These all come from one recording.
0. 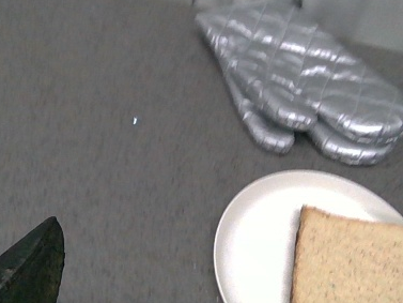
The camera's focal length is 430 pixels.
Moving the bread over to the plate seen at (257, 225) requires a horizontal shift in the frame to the left.
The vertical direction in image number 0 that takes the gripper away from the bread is up.
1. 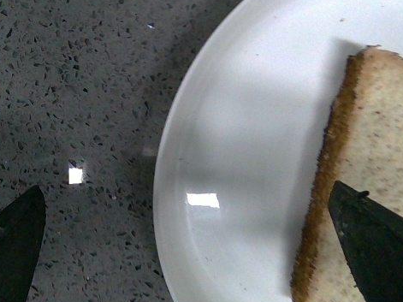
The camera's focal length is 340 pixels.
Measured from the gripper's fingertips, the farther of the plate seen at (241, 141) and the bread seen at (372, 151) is the bread.
